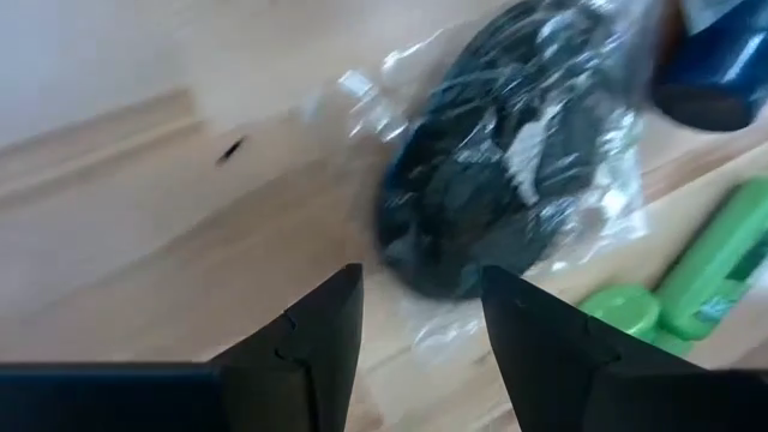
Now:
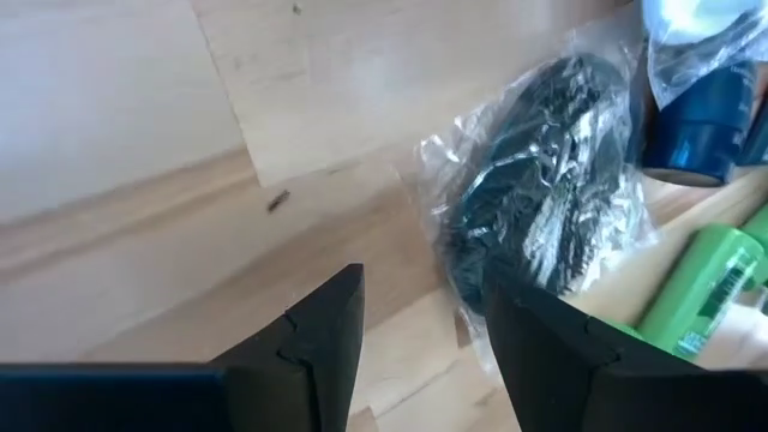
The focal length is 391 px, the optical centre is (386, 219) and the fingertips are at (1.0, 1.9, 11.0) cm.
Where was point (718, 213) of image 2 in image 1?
[764, 164]
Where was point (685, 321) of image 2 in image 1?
[710, 284]
